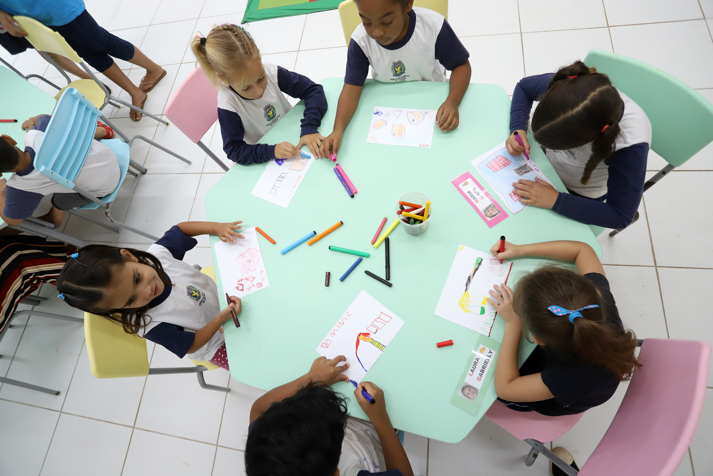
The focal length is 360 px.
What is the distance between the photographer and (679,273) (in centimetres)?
166

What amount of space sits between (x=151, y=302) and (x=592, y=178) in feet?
5.38

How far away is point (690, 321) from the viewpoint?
157 cm

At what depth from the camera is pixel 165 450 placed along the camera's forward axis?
1.77 metres

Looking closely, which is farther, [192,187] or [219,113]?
[192,187]

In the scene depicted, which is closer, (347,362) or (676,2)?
(347,362)

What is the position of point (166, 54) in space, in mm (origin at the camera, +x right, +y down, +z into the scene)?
(-1623, -1564, 3061)

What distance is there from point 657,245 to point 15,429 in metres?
3.48

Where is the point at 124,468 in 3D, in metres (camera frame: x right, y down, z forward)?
(-1.15, 1.14, 1.78)

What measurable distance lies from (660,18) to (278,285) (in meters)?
2.80

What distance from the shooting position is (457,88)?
4.38ft

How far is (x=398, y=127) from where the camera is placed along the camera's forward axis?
1338 millimetres

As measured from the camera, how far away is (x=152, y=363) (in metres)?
1.96

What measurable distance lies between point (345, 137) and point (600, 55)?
0.94m

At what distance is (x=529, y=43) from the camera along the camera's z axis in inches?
92.3

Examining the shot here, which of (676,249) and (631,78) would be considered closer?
(631,78)

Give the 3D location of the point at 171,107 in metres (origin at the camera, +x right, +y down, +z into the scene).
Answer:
(-0.79, -0.56, 1.54)

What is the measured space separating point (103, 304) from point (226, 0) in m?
3.01

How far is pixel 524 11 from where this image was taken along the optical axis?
2447 mm

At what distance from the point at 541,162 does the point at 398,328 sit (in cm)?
72

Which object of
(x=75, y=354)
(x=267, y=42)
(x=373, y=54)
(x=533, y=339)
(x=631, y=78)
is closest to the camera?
(x=533, y=339)

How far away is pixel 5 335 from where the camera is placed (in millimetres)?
2221

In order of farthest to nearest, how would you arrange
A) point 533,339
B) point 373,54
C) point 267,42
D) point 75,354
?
1. point 267,42
2. point 75,354
3. point 373,54
4. point 533,339
